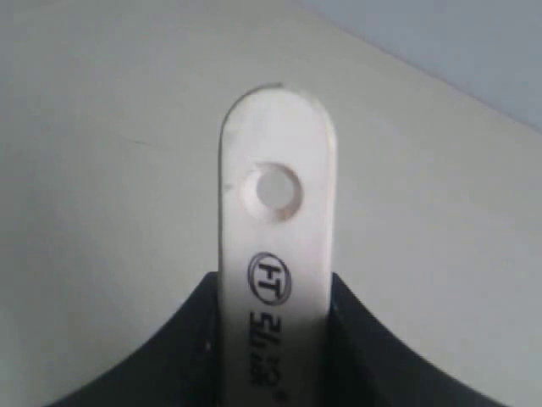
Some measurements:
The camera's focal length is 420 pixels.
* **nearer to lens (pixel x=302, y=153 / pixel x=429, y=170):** pixel x=302, y=153
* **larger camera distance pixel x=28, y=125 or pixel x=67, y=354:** pixel x=28, y=125
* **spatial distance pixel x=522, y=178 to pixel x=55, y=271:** 45.6 centimetres
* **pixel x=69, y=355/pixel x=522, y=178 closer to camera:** pixel x=69, y=355
